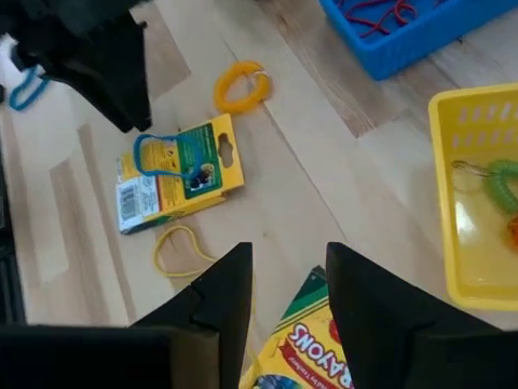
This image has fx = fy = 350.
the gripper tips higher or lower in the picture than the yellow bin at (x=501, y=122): lower
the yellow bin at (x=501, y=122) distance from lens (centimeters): 20
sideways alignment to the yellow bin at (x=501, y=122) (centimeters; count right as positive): 13
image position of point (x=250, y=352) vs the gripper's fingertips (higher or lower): lower
